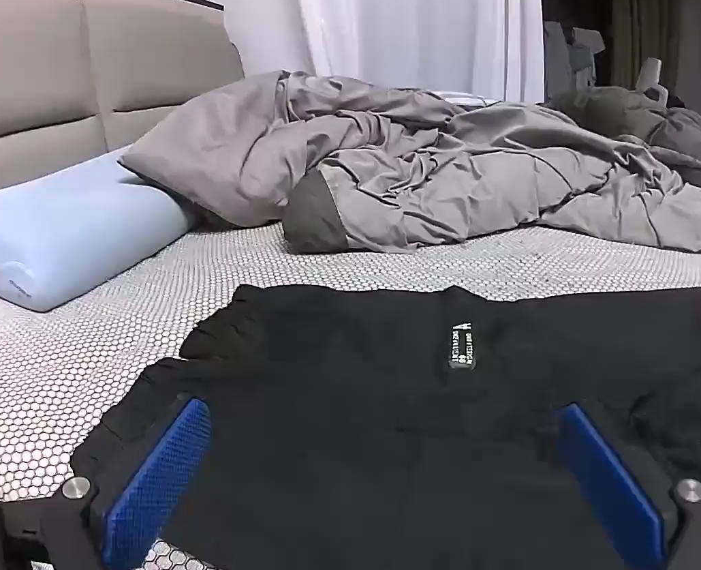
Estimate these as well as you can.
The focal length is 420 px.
### Please tell me the depth of pixel x=380, y=43 as seen from the camera. (Unit: inches) Reply in plain English.
Its depth is about 83.0 inches.

### please estimate depth for pixel x=434, y=547
(Unit: inches) Reply in plain English.
8.6 inches from the camera.

### Is pixel x=283, y=13 further back in the scene than pixel x=163, y=277? True or false?
true

### Which lies at the greater depth: pixel x=302, y=422 or pixel x=120, y=65? Reply in plain English.
Probably pixel x=120, y=65.

